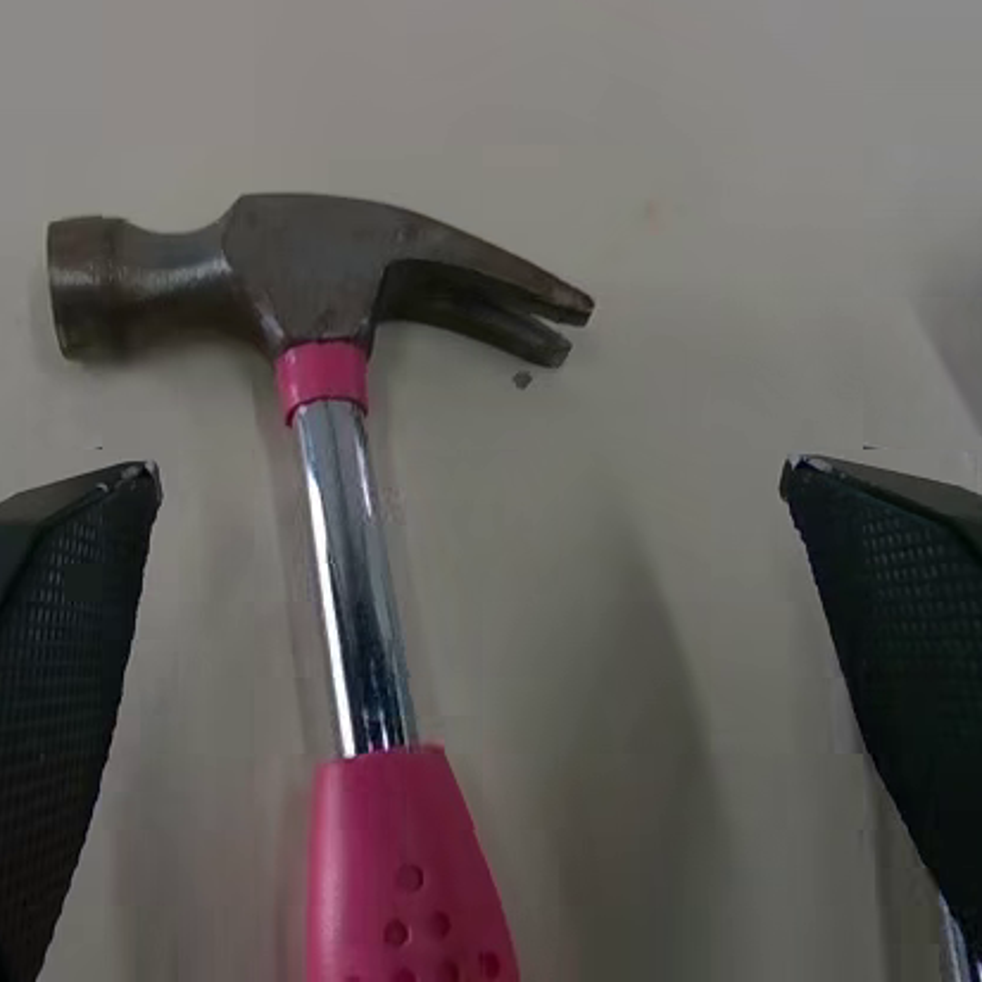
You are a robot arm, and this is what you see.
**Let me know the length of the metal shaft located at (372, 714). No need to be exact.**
About 2 inches.

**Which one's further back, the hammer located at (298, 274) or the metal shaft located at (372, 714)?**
Probably the hammer.

